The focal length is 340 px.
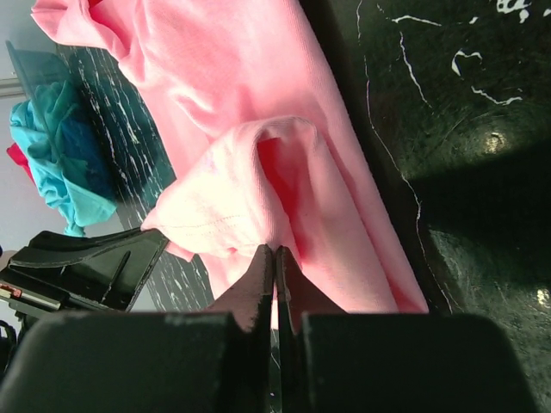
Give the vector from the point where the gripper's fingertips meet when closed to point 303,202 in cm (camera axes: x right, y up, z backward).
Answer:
(1.3, 2.3, -0.5)

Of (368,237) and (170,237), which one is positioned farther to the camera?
(170,237)

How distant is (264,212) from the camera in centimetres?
14.8

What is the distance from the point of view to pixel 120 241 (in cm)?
27.7

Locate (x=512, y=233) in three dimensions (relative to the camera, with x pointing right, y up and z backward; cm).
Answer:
(7.3, -0.7, -10.4)

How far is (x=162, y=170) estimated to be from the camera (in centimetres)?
38.0

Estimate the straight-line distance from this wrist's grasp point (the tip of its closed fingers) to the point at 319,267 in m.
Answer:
0.022

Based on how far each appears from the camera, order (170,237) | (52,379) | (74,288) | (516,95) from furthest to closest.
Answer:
(74,288), (170,237), (516,95), (52,379)

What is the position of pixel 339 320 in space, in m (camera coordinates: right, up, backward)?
(0.006, -0.011, -0.034)

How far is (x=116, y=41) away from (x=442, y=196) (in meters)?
0.198

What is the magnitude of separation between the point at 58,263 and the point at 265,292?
9.68 inches

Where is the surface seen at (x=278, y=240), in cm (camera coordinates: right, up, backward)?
(0.0, -1.3, -14.5)

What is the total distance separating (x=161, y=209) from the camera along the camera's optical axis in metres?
0.230

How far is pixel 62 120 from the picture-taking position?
0.597 m

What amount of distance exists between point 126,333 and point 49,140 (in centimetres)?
67.4

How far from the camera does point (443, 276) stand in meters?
0.130

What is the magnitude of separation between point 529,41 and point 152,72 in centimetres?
16.8

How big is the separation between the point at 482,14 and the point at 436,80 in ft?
0.068

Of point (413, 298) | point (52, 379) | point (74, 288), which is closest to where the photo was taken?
point (52, 379)

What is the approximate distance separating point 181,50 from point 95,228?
2.408 ft

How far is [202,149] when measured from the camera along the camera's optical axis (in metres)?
0.252

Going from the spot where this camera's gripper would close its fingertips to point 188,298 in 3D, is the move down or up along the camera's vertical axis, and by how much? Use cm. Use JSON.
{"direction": "down", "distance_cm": 10.9}

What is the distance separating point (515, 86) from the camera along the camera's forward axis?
9.1 cm

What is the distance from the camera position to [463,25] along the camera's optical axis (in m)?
0.096

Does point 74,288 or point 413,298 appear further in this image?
point 74,288

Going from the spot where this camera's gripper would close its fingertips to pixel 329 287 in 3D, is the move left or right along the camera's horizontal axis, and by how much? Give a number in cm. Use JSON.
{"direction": "right", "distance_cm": 2.5}

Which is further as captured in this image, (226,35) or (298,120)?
(226,35)
